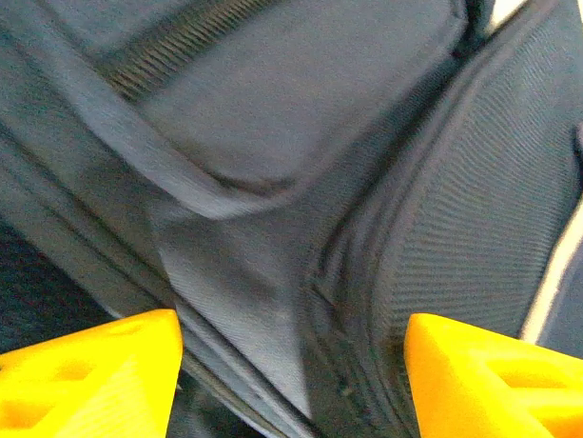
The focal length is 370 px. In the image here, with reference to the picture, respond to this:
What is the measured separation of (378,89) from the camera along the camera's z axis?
0.108 meters

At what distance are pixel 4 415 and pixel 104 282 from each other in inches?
1.38

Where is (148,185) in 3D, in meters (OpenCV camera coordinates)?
(-0.032, -0.007, 0.082)

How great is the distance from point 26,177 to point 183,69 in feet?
0.134

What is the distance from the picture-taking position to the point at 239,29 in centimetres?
8.6

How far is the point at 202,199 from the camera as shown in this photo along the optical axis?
82 mm

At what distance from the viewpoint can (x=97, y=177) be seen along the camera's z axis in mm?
80

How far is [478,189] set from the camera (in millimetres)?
134

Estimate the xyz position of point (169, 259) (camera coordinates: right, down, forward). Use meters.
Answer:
(-0.029, 0.010, 0.089)

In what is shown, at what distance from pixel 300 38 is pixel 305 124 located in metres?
0.021

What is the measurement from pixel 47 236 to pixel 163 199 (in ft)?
0.094

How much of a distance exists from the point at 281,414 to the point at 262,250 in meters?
0.049

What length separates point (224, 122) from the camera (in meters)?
0.084

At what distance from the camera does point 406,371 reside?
0.321 ft

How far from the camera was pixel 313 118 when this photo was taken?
0.096 m

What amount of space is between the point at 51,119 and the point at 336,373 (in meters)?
0.093

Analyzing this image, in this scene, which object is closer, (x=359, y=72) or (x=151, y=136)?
(x=151, y=136)

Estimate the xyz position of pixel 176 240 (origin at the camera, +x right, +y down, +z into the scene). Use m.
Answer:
(-0.027, 0.005, 0.088)

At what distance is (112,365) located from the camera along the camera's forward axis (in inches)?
2.58
